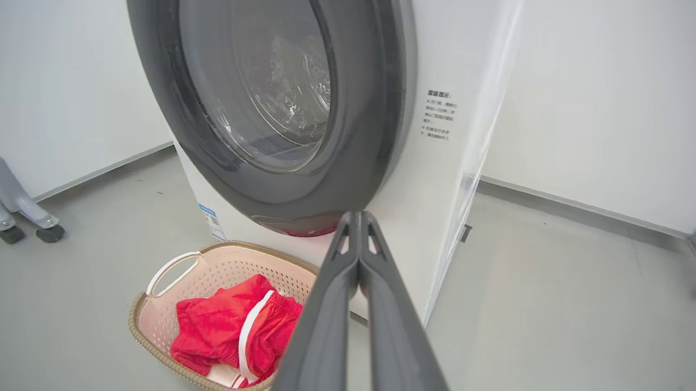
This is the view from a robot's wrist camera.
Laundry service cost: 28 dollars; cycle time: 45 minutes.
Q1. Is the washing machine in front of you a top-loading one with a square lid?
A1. No, it is a front-loading machine with a round door.

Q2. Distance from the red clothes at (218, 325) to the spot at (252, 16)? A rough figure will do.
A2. 447 millimetres

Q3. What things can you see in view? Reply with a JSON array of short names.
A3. ["washing machine", "laundry basket", "red clothing", "gripper", "floor", "wall", "legs with black casters"]

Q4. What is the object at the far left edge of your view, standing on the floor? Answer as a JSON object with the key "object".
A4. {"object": "grey legs with black caster wheels"}

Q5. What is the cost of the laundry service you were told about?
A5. The laundry service costs 28 dollars.

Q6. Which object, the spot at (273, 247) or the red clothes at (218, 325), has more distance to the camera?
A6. the spot at (273, 247)

